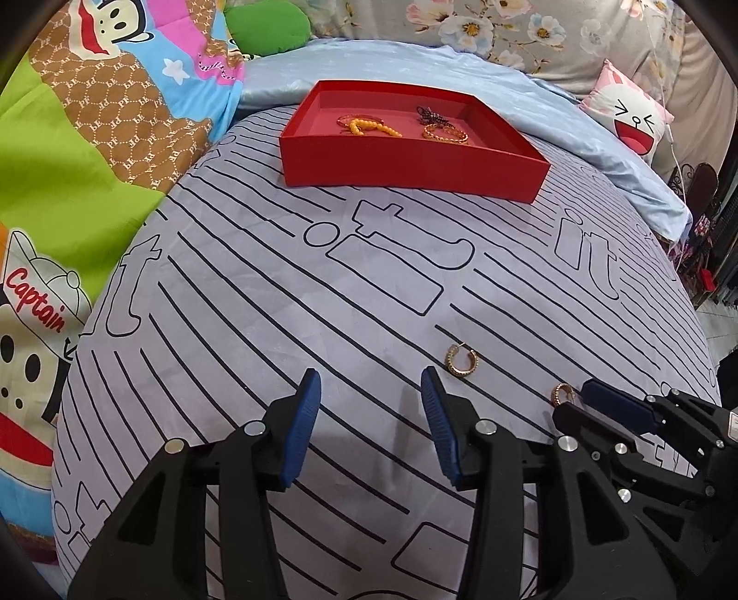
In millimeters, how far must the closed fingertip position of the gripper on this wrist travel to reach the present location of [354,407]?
19

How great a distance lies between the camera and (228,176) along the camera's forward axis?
0.236 m

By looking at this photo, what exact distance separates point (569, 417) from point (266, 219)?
0.239 m

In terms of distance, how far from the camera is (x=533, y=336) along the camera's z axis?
15.8 cm

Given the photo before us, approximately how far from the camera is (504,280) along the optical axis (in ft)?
0.597

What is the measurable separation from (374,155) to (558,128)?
0.440 m

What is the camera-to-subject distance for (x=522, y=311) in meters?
0.168

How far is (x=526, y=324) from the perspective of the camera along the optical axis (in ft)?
0.536

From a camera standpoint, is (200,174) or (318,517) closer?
(318,517)

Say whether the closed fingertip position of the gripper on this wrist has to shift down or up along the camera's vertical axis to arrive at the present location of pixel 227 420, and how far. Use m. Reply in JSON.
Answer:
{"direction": "down", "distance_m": 0.026}

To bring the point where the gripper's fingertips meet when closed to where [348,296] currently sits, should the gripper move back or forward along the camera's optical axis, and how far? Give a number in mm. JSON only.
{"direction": "forward", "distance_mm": 36}

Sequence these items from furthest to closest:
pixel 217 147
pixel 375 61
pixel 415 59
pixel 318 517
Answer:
pixel 415 59 → pixel 375 61 → pixel 217 147 → pixel 318 517

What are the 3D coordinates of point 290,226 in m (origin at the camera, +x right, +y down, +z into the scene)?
(-0.057, -0.054, 0.198)

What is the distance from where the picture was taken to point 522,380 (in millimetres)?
142

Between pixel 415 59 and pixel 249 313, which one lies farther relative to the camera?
pixel 415 59

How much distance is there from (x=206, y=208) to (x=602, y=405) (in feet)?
1.066

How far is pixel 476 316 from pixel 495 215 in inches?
4.34

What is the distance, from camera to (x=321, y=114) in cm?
34.0

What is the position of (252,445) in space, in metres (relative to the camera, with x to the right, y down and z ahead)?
(-0.033, 0.041, 0.069)

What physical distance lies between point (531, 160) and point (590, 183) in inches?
9.26

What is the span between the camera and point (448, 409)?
0.086 m

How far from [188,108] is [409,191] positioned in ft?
1.201

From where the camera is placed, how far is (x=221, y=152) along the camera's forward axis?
0.270 meters

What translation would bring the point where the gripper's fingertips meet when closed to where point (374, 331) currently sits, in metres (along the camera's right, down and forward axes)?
(0.003, -0.018, 0.024)

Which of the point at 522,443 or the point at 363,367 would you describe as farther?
the point at 363,367

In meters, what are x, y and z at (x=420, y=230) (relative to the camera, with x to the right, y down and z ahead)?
(0.038, -0.051, 0.203)

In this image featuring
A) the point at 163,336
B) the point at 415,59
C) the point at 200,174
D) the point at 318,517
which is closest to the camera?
the point at 318,517
